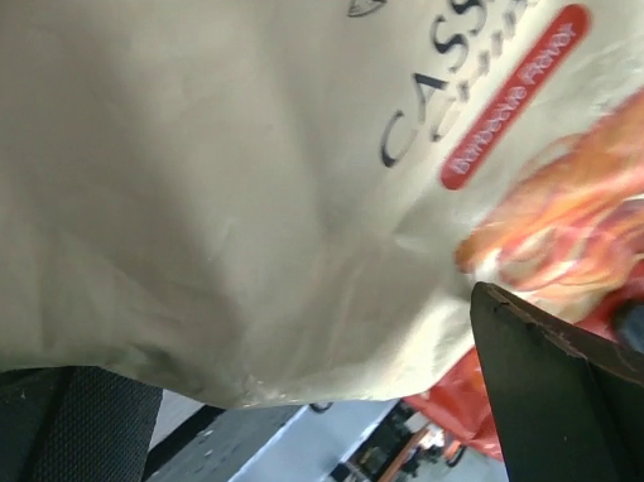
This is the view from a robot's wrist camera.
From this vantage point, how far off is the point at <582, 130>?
~5 inches.
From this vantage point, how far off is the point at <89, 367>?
~4 inches.
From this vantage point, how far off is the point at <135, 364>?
~4 inches.
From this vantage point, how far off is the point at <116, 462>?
~4 inches.
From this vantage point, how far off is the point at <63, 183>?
~3 inches.
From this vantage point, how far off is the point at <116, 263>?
~3 inches.
